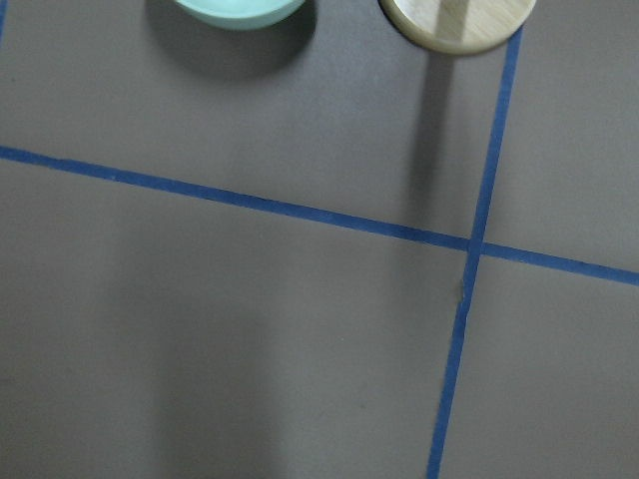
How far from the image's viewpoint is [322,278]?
361 millimetres

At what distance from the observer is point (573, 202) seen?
14.57 inches

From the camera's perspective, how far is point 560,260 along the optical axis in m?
0.368

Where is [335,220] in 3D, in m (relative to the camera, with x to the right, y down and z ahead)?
(0.012, -0.014, 0.363)

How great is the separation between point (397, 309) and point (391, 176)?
106mm

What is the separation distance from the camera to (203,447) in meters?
0.352

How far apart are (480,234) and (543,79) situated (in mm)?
137

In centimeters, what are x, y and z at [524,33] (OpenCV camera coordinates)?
(16.6, -16.6, 37.4)

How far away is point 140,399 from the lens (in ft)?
1.155

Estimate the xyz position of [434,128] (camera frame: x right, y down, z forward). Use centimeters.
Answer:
(9.1, -8.8, 36.9)

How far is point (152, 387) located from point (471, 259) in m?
0.267

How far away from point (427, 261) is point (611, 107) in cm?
19.7

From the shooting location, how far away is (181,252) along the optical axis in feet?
1.173

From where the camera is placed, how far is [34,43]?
14.16 inches

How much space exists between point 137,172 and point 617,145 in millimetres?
384

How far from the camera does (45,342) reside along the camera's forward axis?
351mm

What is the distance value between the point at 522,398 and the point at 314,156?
0.827 ft

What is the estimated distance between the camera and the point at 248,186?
0.362 m
